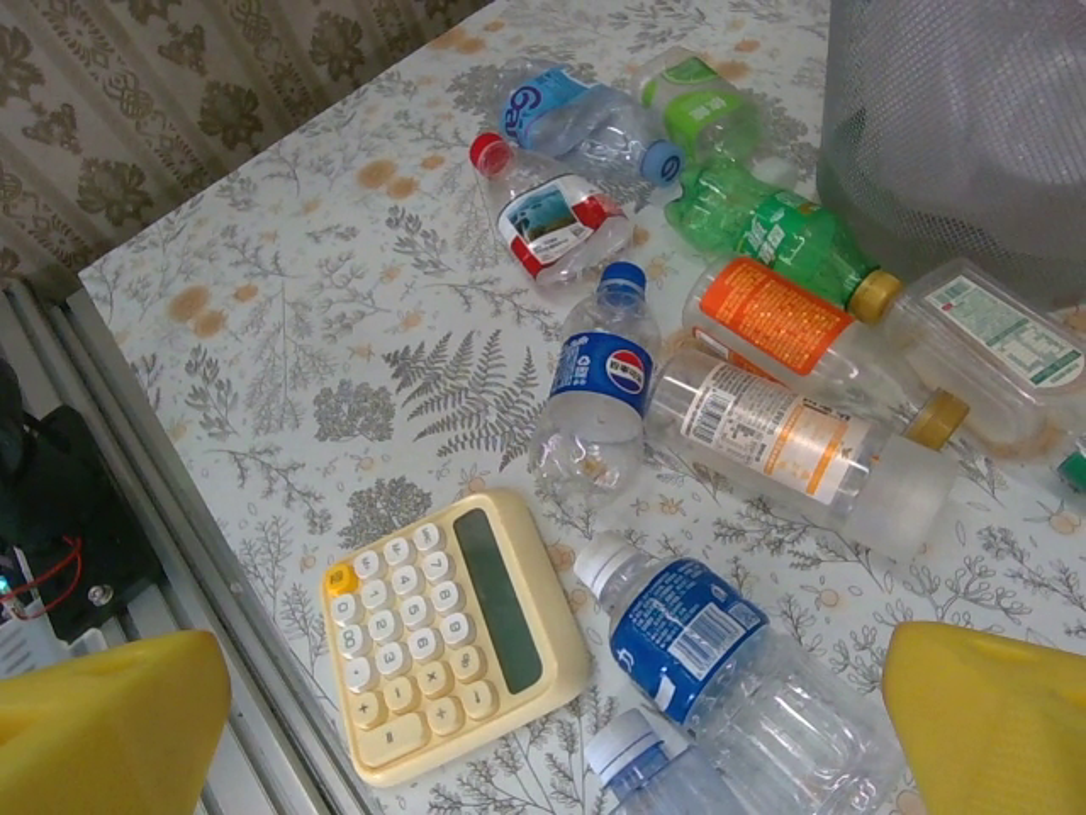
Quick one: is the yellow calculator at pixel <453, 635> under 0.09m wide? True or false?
False.
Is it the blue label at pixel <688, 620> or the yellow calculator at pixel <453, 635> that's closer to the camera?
The blue label.
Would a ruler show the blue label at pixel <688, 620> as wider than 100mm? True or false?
False.
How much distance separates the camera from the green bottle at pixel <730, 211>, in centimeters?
42.4cm.
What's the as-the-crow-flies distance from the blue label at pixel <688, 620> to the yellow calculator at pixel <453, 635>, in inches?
5.0in.
